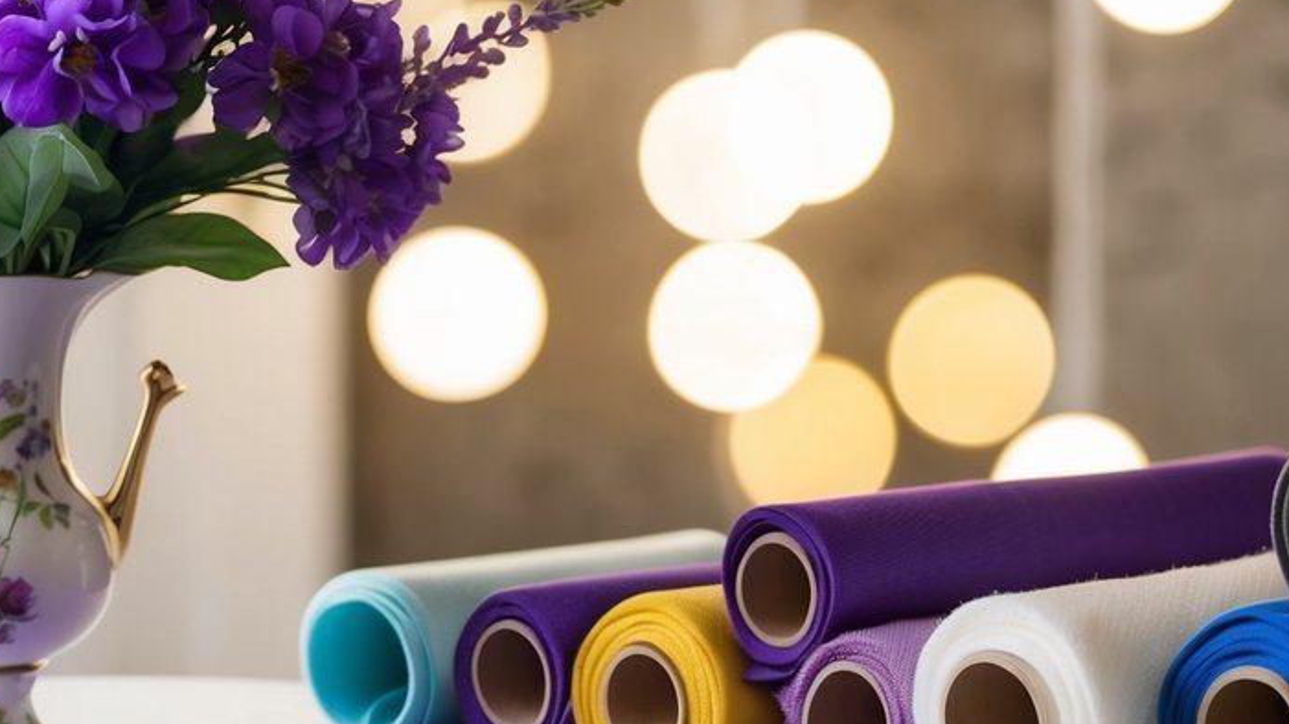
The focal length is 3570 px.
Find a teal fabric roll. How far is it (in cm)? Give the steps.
Pixel: (427, 618)
Endpoints: (311, 684), (703, 528)
Apparent size = √((703 − 311)² + (684 − 528)²) = 422 px
Actual size ≈ 17.6 cm
Depth = focal length × actual size ÷ apparent size = 3570 × 17.6 ÷ 422 = 148.9 cm
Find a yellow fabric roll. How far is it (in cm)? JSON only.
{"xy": [675, 701], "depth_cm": 139.6}
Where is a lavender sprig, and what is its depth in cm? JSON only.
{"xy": [499, 39], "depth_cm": 143.5}
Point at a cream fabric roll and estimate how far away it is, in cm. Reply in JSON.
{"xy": [1063, 699], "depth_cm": 125.0}
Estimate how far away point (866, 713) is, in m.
1.34
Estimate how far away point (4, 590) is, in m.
1.36
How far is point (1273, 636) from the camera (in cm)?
124.2
